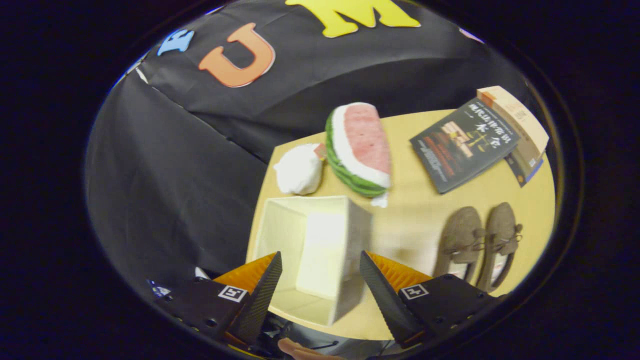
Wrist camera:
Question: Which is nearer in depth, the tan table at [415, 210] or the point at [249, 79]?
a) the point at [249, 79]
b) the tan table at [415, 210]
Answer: b) the tan table at [415, 210]

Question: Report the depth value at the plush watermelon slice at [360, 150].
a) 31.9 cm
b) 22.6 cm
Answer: a) 31.9 cm

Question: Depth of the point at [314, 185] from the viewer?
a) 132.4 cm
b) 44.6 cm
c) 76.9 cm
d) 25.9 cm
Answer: b) 44.6 cm

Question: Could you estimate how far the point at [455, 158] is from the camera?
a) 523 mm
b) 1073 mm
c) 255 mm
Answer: c) 255 mm

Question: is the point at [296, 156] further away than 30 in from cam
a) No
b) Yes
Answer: a) No

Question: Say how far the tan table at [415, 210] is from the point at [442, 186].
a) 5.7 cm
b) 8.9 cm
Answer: b) 8.9 cm

